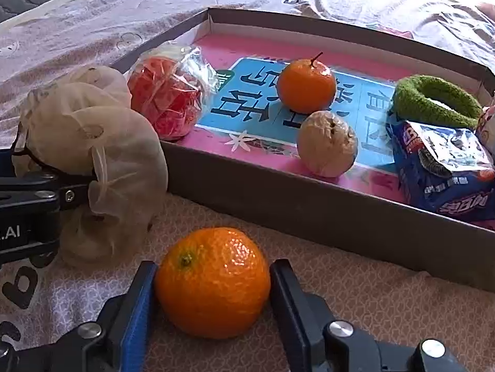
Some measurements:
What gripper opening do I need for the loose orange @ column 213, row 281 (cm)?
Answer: 3.9 centimetres
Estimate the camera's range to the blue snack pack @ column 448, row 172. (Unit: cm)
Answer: 11.7 centimetres
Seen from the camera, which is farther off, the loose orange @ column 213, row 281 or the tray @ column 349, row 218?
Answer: the tray
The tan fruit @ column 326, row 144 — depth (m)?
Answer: 0.143 metres
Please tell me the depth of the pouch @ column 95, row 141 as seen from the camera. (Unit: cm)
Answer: 11.3 centimetres
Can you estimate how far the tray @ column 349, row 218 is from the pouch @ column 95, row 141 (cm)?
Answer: 10.3 centimetres
